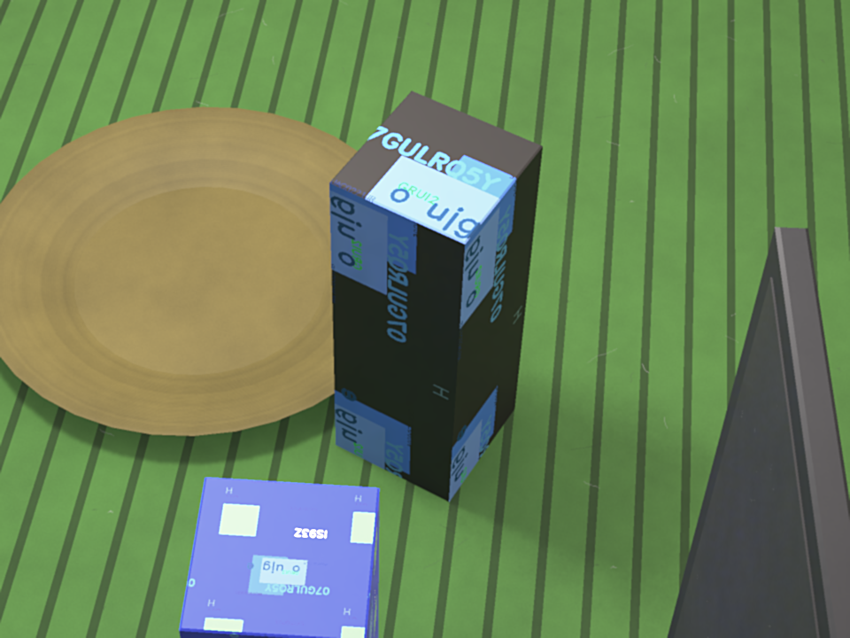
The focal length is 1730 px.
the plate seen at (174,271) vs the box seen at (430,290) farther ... the plate
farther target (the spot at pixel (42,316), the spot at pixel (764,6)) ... the spot at pixel (764,6)
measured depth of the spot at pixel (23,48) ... 111.7 centimetres
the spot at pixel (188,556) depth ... 87.3 centimetres
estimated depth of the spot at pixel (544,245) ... 101.6 centimetres
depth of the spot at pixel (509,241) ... 80.1 centimetres
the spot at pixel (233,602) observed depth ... 64.3 centimetres
